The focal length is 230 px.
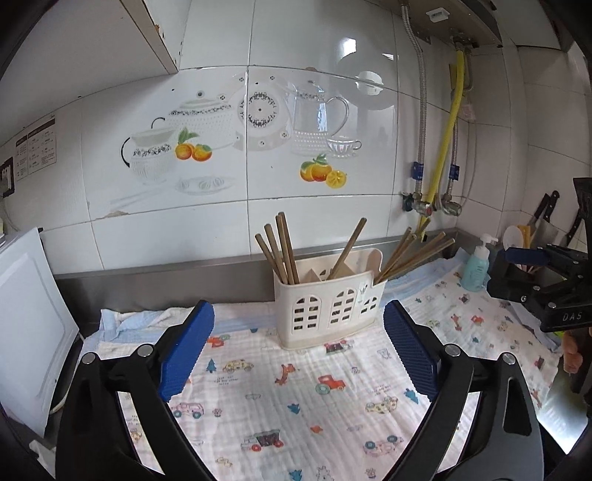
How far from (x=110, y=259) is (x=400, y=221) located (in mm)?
676

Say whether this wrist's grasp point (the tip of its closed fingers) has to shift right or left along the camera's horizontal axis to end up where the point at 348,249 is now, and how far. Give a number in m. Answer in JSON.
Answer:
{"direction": "right", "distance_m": 0.067}

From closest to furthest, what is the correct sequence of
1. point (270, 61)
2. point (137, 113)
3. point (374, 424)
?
1. point (374, 424)
2. point (137, 113)
3. point (270, 61)

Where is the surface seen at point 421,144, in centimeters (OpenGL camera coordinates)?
(27.7, 21.4, -43.1)

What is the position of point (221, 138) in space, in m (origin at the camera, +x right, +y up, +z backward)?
(-0.132, 0.172, -0.345)

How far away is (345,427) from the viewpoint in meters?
0.22

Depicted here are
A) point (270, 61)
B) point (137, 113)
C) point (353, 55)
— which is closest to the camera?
point (137, 113)

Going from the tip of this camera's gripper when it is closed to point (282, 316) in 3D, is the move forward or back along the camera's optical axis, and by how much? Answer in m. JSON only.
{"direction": "forward", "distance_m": 0.206}

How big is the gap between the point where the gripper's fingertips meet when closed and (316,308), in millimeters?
216

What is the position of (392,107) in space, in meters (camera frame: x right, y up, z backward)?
(0.210, 0.296, -0.417)

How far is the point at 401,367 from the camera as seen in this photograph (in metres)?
0.31

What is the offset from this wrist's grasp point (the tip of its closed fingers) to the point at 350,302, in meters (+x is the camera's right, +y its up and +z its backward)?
(0.084, -0.066, -0.221)

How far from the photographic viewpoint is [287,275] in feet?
0.96

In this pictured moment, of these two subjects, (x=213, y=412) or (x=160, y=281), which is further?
(x=160, y=281)

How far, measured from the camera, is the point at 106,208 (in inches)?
12.24

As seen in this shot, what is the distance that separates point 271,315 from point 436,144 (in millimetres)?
589

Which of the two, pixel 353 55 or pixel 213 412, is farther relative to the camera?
pixel 353 55

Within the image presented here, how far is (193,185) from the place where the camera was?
1.179 ft

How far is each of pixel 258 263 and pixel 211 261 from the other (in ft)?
0.30

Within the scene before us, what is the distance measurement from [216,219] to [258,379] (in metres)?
0.28

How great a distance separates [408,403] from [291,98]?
0.54 meters

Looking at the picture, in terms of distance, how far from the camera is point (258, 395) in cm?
27.0

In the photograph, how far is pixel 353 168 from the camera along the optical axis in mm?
446

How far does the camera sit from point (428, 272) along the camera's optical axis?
1.912ft

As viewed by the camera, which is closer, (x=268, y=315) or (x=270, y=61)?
(x=270, y=61)

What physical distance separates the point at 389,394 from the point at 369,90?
0.56 meters

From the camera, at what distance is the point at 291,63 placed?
12.82 inches
